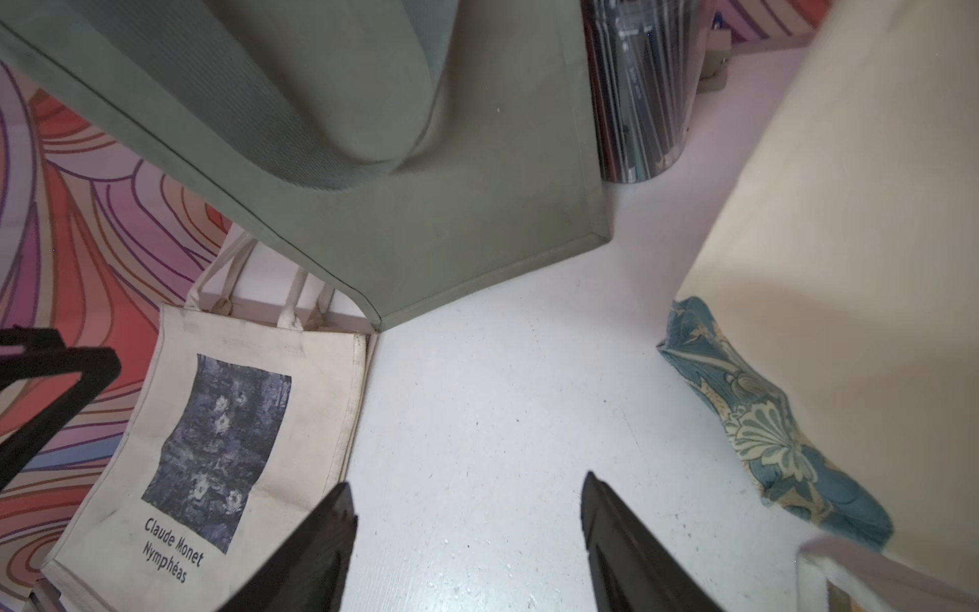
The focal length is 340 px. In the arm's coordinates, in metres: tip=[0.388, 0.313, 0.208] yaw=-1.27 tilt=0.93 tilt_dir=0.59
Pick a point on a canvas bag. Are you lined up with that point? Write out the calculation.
Canvas bag: pixel (232, 453)
Going straight down, the gripper lands at: (564, 479)
Error right in the image ≈ -0.362 m
Error up in the image ≈ 0.016 m
Image right, in the arm's axes = (cos(yaw), sin(yaw)) = (cos(-1.27), sin(-1.27)) = (0.296, -0.955)
Image up, in the arm's axes = (-sin(yaw), cos(yaw)) = (0.955, 0.296)
Move = error right × image right + error up × image up = -0.362 × (0.296, -0.955) + 0.016 × (0.955, 0.296) = (-0.092, 0.350) m
Goal = tip + move = (0.388, 0.313) + (-0.092, 0.350) = (0.296, 0.663) m
Distance to move = √((-0.092)² + 0.350²) = 0.362 m
Lined up (within 0.02 m)? 0.362 ≥ 0.02, so no
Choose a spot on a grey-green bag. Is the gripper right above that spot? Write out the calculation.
Grey-green bag: pixel (253, 94)
Going straight down, the gripper lands at: (564, 479)
Error right in the image ≈ -0.098 m
Error up in the image ≈ 0.154 m
Image right, in the arm's axes = (cos(yaw), sin(yaw)) = (cos(-1.27), sin(-1.27)) = (0.296, -0.955)
Image up, in the arm's axes = (-sin(yaw), cos(yaw)) = (0.955, 0.296)
Move = error right × image right + error up × image up = -0.098 × (0.296, -0.955) + 0.154 × (0.955, 0.296) = (0.118, 0.139) m
Goal = tip + move = (0.388, 0.313) + (0.118, 0.139) = (0.506, 0.452) m
Distance to move = √(0.118² + 0.139²) = 0.182 m
Lined up (within 0.02 m)? 0.182 ≥ 0.02, so no
